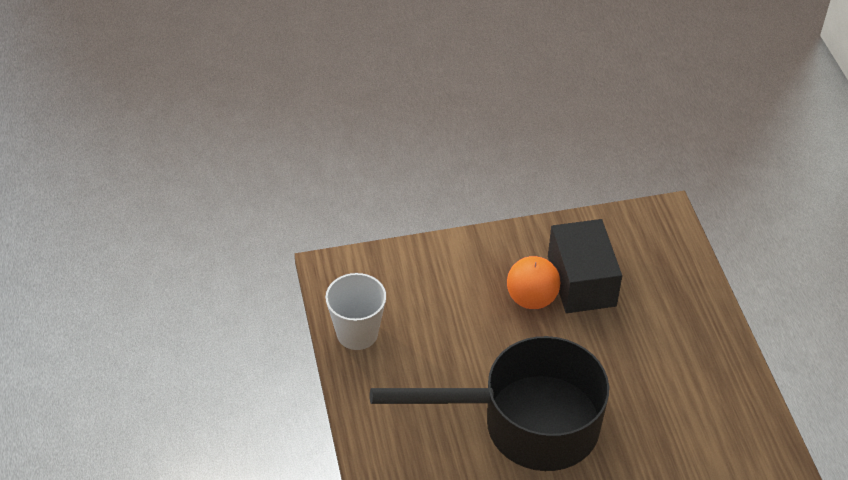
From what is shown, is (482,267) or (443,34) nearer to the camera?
(482,267)

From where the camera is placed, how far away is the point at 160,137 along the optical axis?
3.322m

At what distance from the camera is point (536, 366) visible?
2.059 m

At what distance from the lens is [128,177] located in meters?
3.235

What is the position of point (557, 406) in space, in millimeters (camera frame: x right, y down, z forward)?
(195, 244, 2041)

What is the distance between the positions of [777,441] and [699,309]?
255mm

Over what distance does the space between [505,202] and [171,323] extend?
0.804m

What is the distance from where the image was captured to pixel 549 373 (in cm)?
207.0

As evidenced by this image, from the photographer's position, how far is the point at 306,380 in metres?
2.862

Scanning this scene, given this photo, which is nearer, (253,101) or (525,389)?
(525,389)

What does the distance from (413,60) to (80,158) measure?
0.856 metres

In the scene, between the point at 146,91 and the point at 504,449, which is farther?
the point at 146,91

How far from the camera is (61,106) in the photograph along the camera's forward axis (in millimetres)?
3389

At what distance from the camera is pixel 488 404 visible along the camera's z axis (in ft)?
6.471

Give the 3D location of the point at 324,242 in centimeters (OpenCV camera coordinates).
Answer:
(-22.2, 0.6, 311.0)

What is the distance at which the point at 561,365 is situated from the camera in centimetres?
205.0

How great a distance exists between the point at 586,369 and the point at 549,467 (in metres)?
0.155
